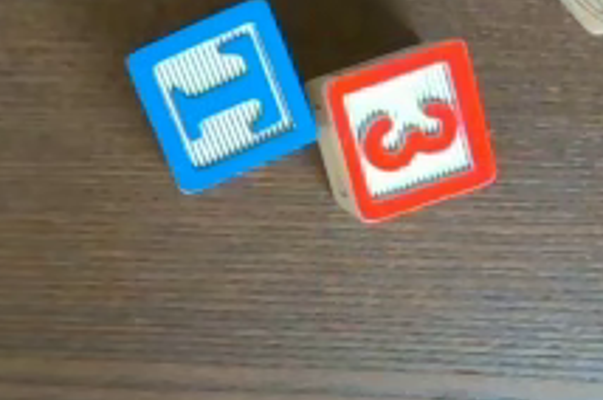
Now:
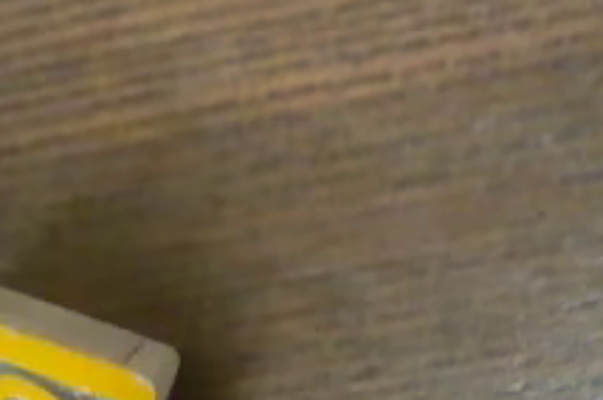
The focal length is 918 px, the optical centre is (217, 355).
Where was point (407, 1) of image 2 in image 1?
out of view
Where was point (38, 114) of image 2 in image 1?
out of view
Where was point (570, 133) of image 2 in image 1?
out of view
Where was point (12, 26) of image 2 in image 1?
out of view
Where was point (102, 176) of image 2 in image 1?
out of view
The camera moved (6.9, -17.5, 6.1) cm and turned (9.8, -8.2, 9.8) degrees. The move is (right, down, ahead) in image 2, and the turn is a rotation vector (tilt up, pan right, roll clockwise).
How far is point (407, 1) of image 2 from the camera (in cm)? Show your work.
Match in image 1: out of view, so can't triangulate
Depth by eye: about 13.0 cm
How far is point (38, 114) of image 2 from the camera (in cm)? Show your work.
Match in image 1: out of view, so can't triangulate
Depth by eye: about 13.4 cm
